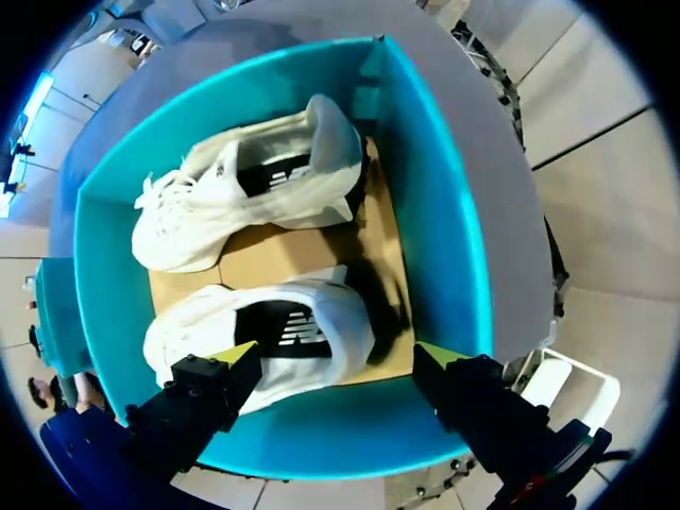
### What's the depth of the shoebox at (446, 235) in this frame, in cm? A rough figure will do. Return JSON.
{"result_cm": 12}

### Along the optical axis, what's the offset from point (251, 434) to the brown cardboard floor at (299, 250), in cm? A rough figure will do. Return JSON.
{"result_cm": 9}

### What's the depth to point (446, 214), in cm? A rough figure will do. Return JSON.
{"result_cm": 11}

